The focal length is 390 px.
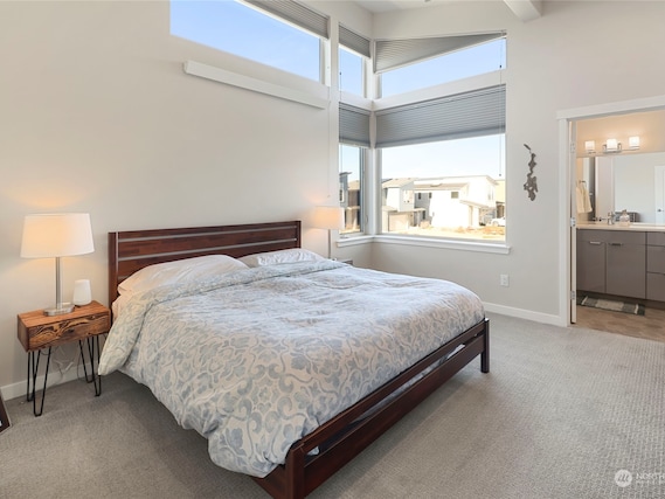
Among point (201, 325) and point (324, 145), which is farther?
point (324, 145)

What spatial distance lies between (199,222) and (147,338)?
1.46m

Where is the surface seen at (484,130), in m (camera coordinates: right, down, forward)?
(1.67, -1.31, 4.36)

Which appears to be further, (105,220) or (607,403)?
(105,220)

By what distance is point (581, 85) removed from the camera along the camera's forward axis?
365 centimetres

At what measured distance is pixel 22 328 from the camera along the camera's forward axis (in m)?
2.38

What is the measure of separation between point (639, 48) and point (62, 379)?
17.1ft

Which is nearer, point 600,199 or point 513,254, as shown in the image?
point 513,254

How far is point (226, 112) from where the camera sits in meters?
3.57

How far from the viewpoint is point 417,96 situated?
4.79 m

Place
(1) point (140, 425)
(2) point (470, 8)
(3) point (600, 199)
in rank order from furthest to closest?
(3) point (600, 199) → (2) point (470, 8) → (1) point (140, 425)

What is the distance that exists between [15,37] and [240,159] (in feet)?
5.78

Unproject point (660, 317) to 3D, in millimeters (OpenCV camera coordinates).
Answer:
(3509, 725, 4252)

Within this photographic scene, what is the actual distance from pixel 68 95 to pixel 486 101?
3906 millimetres

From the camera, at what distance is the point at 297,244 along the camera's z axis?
4.26 meters

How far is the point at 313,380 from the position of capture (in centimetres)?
157

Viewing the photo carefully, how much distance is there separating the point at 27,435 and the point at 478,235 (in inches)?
176

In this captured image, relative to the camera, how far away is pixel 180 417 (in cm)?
176

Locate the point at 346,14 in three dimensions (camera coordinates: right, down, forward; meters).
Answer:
(0.17, -2.83, 4.74)

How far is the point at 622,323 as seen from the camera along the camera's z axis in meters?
4.08

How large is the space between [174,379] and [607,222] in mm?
5554

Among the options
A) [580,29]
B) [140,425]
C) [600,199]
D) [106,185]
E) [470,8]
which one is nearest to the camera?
[140,425]

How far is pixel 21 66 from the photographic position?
2.50 metres
